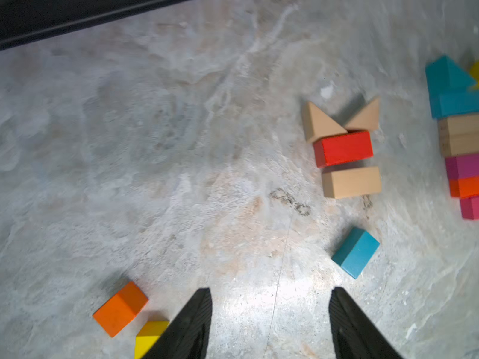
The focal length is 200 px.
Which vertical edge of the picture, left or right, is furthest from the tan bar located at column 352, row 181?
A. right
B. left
B. left
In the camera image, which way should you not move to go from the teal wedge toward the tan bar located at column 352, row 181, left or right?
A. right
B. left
A. right
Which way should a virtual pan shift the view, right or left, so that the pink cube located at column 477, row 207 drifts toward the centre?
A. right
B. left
A. right
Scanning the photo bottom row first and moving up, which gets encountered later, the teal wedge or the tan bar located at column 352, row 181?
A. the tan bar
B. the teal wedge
B. the teal wedge
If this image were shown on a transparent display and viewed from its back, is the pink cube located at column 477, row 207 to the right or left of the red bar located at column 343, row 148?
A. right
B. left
B. left
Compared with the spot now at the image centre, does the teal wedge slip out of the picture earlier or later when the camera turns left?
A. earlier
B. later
A. earlier
